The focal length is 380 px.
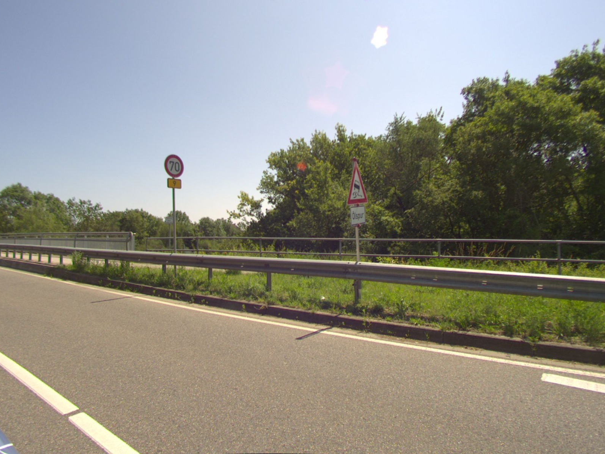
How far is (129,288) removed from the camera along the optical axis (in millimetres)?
9591

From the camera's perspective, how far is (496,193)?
20.4m

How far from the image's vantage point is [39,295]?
8.87m

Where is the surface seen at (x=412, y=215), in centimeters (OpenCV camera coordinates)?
(669, -72, 2367)

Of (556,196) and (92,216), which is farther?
(92,216)

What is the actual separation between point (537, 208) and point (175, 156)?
18893 mm

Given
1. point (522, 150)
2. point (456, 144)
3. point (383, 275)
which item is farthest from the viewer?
point (456, 144)

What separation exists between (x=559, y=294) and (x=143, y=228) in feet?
248

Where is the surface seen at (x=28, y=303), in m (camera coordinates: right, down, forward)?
(-5.94, 1.61, 7.77)

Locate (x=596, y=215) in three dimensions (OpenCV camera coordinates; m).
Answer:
(15.76, -0.61, 21.66)

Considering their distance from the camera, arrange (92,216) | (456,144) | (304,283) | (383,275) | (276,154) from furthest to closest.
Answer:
(92,216) > (276,154) > (456,144) > (304,283) > (383,275)

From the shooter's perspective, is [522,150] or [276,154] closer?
[522,150]

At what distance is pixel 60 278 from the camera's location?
12.2 metres

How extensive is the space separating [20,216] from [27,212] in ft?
4.11

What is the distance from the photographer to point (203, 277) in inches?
386

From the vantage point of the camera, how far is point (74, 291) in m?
9.59

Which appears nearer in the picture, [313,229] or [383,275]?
[383,275]

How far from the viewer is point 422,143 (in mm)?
23051

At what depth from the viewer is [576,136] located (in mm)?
18703

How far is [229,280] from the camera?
29.9 ft

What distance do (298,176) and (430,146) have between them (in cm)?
933

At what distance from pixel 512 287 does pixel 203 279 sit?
6.58 metres

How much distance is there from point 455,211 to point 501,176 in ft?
10.3
